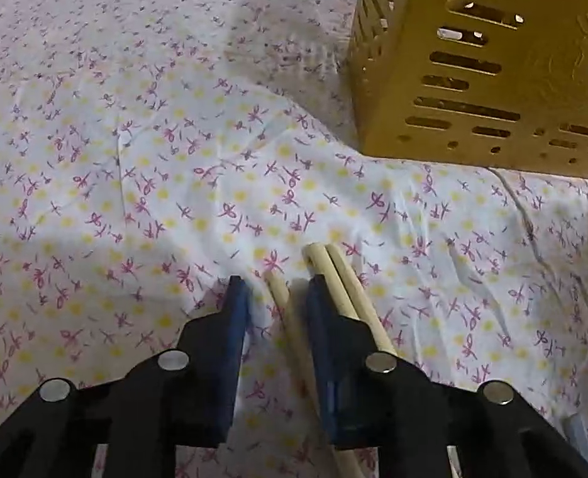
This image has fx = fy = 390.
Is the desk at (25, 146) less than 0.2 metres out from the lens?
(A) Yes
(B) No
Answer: A
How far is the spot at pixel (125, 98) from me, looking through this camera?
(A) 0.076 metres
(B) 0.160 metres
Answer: B
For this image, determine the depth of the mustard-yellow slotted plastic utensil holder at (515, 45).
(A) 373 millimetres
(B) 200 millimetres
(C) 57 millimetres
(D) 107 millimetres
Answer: D
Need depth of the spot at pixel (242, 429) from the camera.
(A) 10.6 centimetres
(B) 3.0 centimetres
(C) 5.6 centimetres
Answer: A
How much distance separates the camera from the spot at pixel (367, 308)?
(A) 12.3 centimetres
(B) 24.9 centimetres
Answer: A
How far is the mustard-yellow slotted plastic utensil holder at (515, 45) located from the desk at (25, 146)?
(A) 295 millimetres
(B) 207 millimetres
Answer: B
